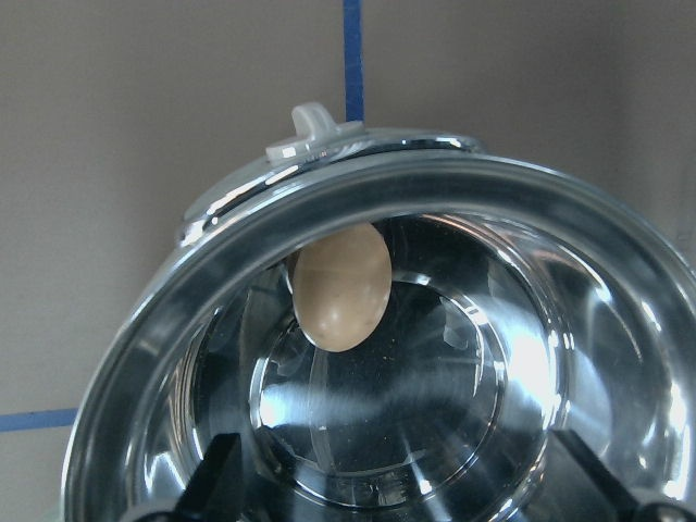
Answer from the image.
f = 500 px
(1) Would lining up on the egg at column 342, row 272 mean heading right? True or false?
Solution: false
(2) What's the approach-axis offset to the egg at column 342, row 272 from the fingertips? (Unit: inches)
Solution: 2.4 in
